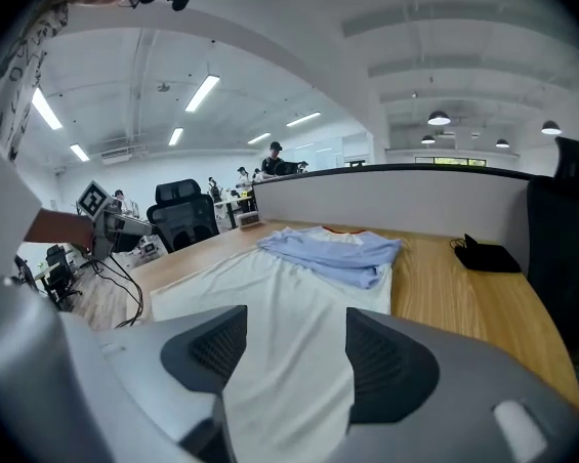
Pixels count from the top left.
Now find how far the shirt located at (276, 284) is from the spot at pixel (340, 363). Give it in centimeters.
~21.4 cm
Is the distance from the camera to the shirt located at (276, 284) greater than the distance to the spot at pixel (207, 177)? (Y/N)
N
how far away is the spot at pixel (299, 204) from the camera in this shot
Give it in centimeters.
~81.9 cm
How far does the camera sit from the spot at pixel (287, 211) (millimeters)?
~893 mm
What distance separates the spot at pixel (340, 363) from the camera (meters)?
~0.155 m
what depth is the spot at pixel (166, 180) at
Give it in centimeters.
~460.3 cm
